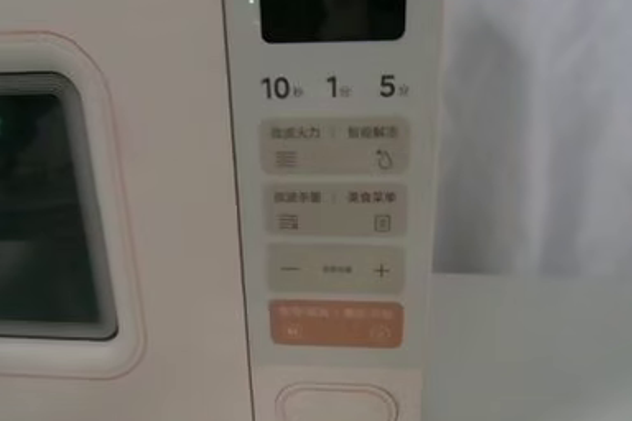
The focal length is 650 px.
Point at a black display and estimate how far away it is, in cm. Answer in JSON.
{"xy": [306, 5], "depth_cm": 23.3}
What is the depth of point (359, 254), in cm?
27.2
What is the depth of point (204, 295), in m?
0.291
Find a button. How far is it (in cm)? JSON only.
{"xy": [357, 408], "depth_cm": 30.5}
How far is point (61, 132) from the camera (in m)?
0.271
